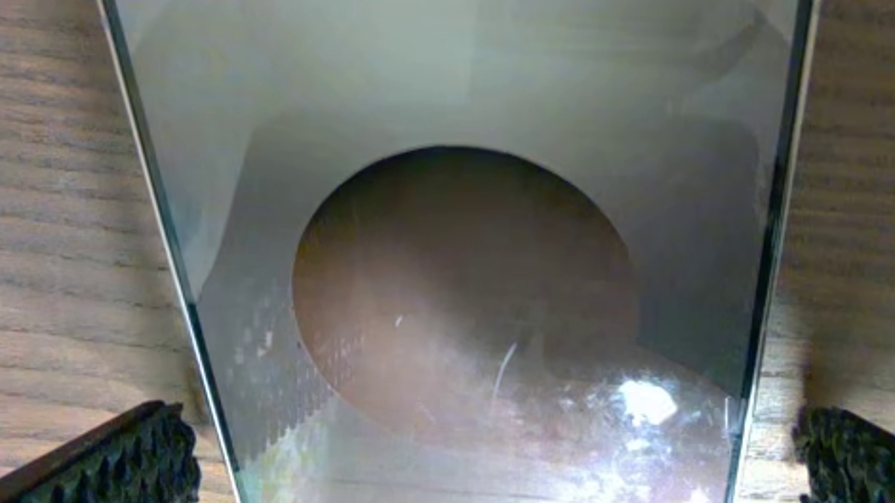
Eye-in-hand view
Operator: How far are the tips of the gripper jaws from the phone seen at [469, 261]?
Robot: 0.032m
